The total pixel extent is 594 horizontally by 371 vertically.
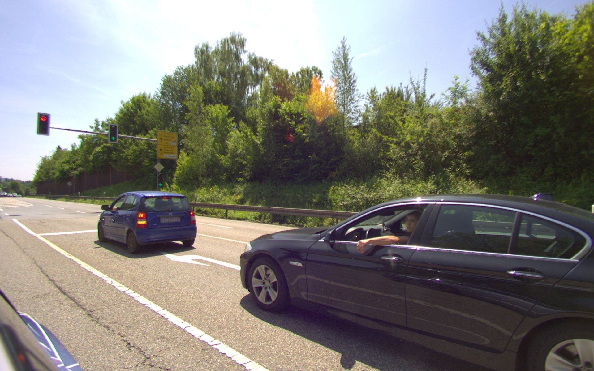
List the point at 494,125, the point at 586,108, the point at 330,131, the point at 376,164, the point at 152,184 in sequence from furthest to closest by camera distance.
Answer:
the point at 152,184, the point at 330,131, the point at 376,164, the point at 494,125, the point at 586,108

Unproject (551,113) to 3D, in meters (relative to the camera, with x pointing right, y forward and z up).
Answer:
(9.11, 10.86, 2.43)

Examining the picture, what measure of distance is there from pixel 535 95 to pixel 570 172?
290 centimetres

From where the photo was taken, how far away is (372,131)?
62.1ft

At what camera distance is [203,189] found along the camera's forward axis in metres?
26.6

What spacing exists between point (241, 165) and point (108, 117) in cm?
3802

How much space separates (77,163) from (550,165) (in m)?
62.1

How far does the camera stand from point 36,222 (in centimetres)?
1388

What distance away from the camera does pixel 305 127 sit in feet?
63.8

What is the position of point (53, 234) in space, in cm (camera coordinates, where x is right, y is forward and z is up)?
(-774, 1002, -157)

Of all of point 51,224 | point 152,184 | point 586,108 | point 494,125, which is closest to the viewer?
point 586,108

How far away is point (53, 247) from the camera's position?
296 inches

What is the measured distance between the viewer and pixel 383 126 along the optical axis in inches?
743

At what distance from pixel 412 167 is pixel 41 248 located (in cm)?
1452

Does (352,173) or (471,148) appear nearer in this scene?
(471,148)

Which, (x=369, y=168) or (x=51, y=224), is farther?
(x=369, y=168)

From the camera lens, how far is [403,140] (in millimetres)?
17559

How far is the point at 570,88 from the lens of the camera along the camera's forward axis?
969cm

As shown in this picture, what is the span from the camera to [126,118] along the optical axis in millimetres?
44783

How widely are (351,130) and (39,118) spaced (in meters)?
20.2

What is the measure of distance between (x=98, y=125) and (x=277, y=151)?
45.0 metres

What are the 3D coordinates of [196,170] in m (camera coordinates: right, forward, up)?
(-9.23, 29.83, 1.35)

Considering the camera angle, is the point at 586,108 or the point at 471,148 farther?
the point at 471,148
